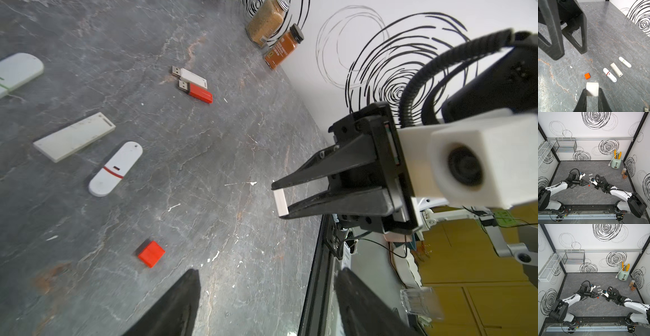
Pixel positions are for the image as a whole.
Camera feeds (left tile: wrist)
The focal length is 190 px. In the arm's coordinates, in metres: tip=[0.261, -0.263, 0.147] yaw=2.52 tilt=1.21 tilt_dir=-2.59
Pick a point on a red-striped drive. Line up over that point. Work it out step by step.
Red-striped drive: at (114, 169)
Going straight down, the gripper lands at: (162, 287)
Offset right in the image ≈ -0.072 m
Offset up in the image ≈ 0.089 m
Image right, in the arm's axes = (cos(yaw), sin(yaw)) = (cos(2.52), sin(2.52)) = (-0.813, 0.582)
Image up, in the arm's axes = (-sin(yaw), cos(yaw)) = (-0.582, -0.813)
Move = offset right × image right + offset up × image up = -0.072 × (-0.813, 0.582) + 0.089 × (-0.582, -0.813) = (0.007, -0.114) m
New position = tip + move = (0.261, -0.263) + (0.007, -0.114) = (0.268, -0.377) m
Length of the move = √(0.007² + (-0.114)²) = 0.114 m
Lined up to begin with (within 0.02 m)? 0.114 ≥ 0.02, so no
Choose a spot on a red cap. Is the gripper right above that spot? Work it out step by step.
Red cap: at (151, 253)
Going straight down, the gripper lands at: (162, 287)
Offset right in the image ≈ -0.019 m
Offset up in the image ≈ 0.025 m
Image right, in the arm's axes = (cos(yaw), sin(yaw)) = (cos(2.52), sin(2.52)) = (-0.813, 0.582)
Image up, in the arm's axes = (-sin(yaw), cos(yaw)) = (-0.582, -0.813)
Move = offset right × image right + offset up × image up = -0.019 × (-0.813, 0.582) + 0.025 × (-0.582, -0.813) = (0.001, -0.031) m
New position = tip + move = (0.261, -0.263) + (0.001, -0.031) = (0.262, -0.294) m
Length of the move = √(0.001² + (-0.031)²) = 0.031 m
Lined up (within 0.02 m)? 0.031 ≥ 0.02, so no
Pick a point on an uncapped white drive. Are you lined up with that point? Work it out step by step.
Uncapped white drive: at (192, 76)
Going straight down, the gripper lands at: (162, 287)
Offset right in the image ≈ -0.034 m (measured parallel to the ground, though from here the point appears right of the landing spot)
Offset up in the image ≈ 0.265 m
Image right, in the arm's axes = (cos(yaw), sin(yaw)) = (cos(2.52), sin(2.52)) = (-0.813, 0.582)
Image up, in the arm's axes = (-sin(yaw), cos(yaw)) = (-0.582, -0.813)
Move = offset right × image right + offset up × image up = -0.034 × (-0.813, 0.582) + 0.265 × (-0.582, -0.813) = (-0.127, -0.235) m
New position = tip + move = (0.261, -0.263) + (-0.127, -0.235) = (0.134, -0.498) m
Length of the move = √((-0.127)² + (-0.235)²) = 0.267 m
Lined up (within 0.02 m)? 0.267 ≥ 0.02, so no
